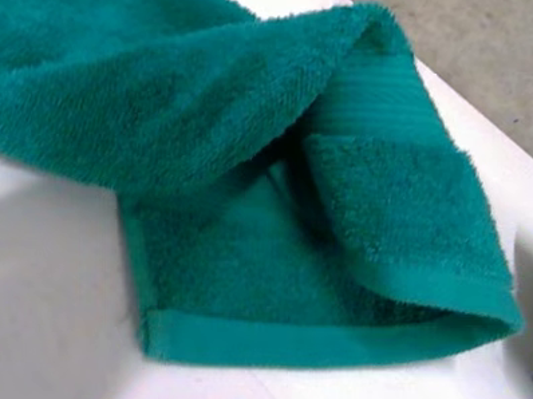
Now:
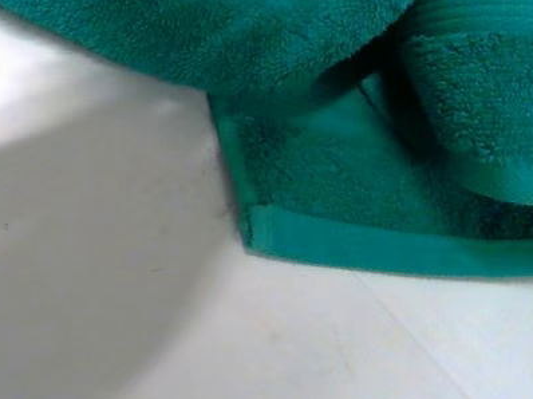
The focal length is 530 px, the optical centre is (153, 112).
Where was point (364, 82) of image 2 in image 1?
[272, 169]
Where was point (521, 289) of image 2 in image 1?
[410, 374]
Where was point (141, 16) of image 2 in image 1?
[49, 121]
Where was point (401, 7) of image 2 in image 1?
[296, 113]
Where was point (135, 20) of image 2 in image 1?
[43, 125]
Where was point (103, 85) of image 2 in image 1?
[8, 188]
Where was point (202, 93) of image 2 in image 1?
[111, 192]
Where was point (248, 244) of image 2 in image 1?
[145, 351]
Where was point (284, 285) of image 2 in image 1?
[181, 392]
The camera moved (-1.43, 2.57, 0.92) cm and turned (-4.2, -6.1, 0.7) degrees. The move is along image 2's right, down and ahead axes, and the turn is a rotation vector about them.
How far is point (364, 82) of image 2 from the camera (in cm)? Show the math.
Match in image 1: (272, 169)
Lens distortion: small
Corrected for the turn = (272, 169) rotated by (4.2, 6.1, -0.7) degrees = (333, 129)
Parallax in y = 129 - 82 = 47 px
Pixels from centre = 129 - 112 = 17 px
Depth = (focal length × move down - pixels from centre × move ahead) / parallax = (530 × 2.57 - 17 × 0.92) / 47 = (1362.1 - 15.64) / 47 = 1346.46 / 47 = 28.6 cm
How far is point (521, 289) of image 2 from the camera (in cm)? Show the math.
Match in image 1: (410, 374)
Lens distortion: too large to triangulate
Depth by eye ≈ 23.0 cm
